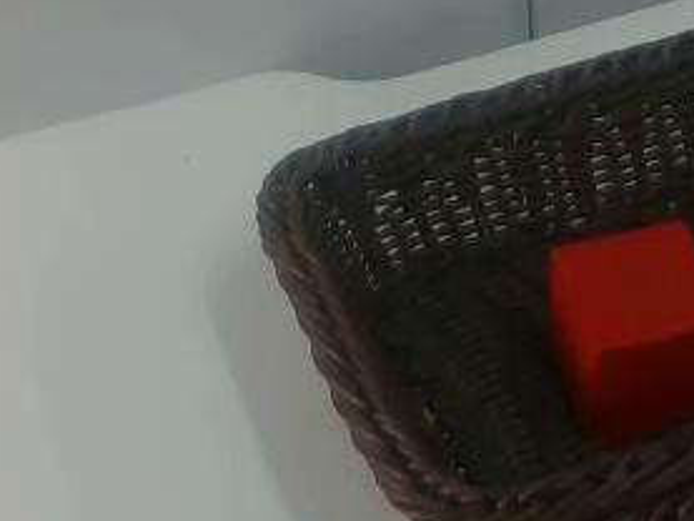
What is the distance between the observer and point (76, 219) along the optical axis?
666 millimetres

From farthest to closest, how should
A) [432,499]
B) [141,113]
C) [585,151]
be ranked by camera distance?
[141,113], [585,151], [432,499]

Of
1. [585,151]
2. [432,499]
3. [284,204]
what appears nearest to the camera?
[432,499]

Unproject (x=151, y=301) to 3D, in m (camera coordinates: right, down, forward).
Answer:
(-0.078, 0.017, 0.626)

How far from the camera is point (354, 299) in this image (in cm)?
57.8

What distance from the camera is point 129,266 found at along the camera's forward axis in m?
0.643

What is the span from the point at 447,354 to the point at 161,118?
8.15 inches

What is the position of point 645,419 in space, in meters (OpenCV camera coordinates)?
(0.103, 0.055, 0.524)

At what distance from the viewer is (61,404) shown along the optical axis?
59.2 centimetres

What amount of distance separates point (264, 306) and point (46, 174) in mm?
131

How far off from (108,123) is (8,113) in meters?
0.043

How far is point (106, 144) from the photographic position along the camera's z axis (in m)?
0.699

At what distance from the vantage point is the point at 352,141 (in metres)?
0.577

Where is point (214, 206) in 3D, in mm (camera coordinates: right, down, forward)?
(-56, -22, 664)

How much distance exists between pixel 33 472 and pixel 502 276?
0.626 feet

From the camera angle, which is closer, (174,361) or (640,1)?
(174,361)

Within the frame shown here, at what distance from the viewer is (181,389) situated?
0.592m

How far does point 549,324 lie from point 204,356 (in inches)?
5.32

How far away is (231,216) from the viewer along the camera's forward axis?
65.8cm

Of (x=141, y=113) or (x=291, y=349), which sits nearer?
(x=291, y=349)

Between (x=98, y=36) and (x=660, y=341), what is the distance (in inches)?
12.19

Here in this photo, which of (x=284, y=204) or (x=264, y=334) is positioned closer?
(x=284, y=204)

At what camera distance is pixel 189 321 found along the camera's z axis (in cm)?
61.6
